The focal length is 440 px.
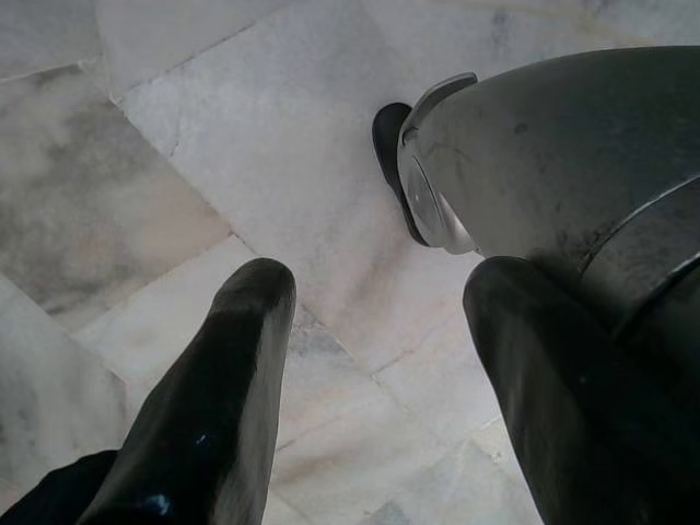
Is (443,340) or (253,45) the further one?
(443,340)

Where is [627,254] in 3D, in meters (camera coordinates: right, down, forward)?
(0.049, -0.002, 0.078)

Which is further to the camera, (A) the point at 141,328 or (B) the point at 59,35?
(A) the point at 141,328

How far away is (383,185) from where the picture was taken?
58.5 cm

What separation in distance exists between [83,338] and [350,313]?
16.22 inches

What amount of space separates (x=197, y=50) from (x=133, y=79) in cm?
9.0

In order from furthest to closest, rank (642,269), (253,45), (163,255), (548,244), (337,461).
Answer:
(337,461)
(163,255)
(253,45)
(548,244)
(642,269)

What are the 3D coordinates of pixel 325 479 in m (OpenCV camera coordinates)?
(-0.042, 0.358, 0.730)

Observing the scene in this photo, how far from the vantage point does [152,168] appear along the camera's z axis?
584 mm

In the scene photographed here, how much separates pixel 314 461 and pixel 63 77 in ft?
2.151

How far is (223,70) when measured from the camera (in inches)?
21.53

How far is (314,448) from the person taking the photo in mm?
713

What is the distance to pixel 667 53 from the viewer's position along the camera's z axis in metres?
0.117

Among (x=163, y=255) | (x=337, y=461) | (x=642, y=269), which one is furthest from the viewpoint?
(x=337, y=461)

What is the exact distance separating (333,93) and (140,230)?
0.321 meters

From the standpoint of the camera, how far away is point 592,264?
3.32 inches

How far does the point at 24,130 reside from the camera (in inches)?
22.85

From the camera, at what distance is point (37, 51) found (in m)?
0.549

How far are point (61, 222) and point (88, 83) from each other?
0.194 m

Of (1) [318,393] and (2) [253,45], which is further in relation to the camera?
(1) [318,393]

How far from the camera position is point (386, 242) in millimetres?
605

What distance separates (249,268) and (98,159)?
1.954 ft

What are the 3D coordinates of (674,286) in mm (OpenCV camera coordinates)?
(53, 4, 72)
